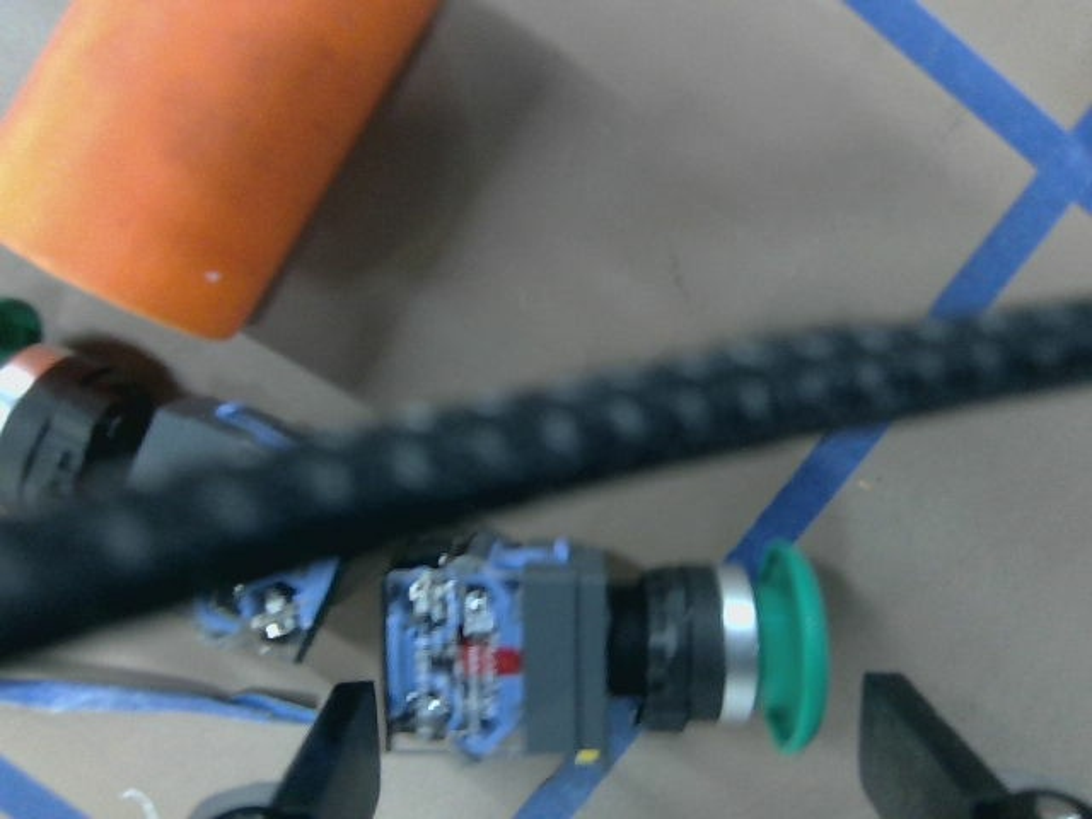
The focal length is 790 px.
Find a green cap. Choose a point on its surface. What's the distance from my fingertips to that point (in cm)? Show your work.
Where the fingertips would meet: pixel (611, 695), depth ≈ 16.0 cm
Green cap: pixel (794, 656), depth ≈ 14.8 cm
Forward = object depth − fingertip depth = 14.8 − 16.0 = -1.2 cm
Right of the fingertips ≈ 3.3 cm
Down from the fingertips ≈ -1.2 cm
Total distance = √(forward² + right² + down²) = √((-1.2)² + 3.3² + (-1.2)²) = 3.7 cm
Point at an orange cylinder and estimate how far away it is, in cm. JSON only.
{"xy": [180, 132], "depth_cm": 12.4}
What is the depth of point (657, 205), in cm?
16.9
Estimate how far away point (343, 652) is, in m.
0.171
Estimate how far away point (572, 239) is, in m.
0.169
